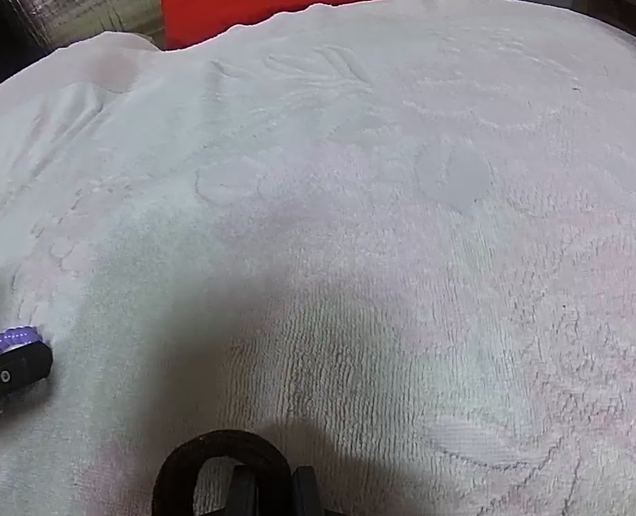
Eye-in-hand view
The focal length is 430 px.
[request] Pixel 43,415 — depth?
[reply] 15.4 cm.
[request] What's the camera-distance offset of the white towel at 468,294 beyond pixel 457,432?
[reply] 3.4 cm.
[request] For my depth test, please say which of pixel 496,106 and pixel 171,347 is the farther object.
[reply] Pixel 496,106.
